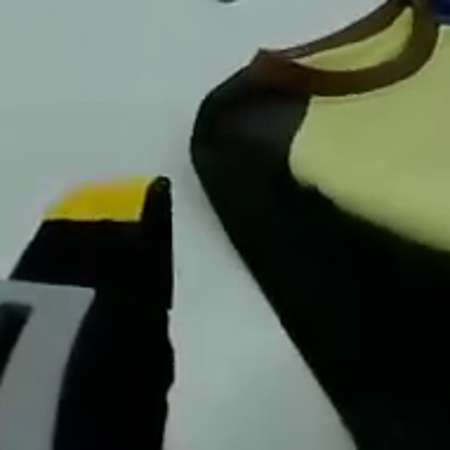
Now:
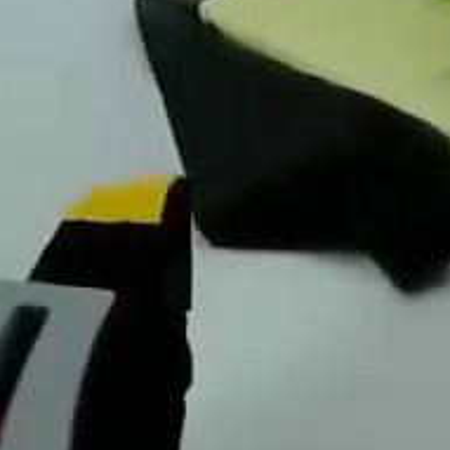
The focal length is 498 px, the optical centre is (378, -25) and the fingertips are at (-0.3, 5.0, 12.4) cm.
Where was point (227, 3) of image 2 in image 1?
[312, 134]
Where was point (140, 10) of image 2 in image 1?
[199, 165]
